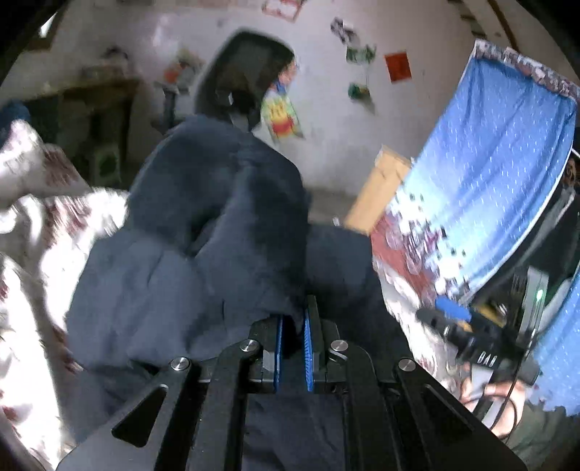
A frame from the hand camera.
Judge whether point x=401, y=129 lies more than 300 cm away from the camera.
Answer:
no
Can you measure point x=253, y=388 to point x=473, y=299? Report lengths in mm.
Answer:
983 mm
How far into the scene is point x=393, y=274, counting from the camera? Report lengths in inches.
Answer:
21 in
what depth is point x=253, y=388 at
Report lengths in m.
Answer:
0.06 m
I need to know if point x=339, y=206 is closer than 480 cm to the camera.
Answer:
yes
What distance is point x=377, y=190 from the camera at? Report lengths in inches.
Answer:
55 in
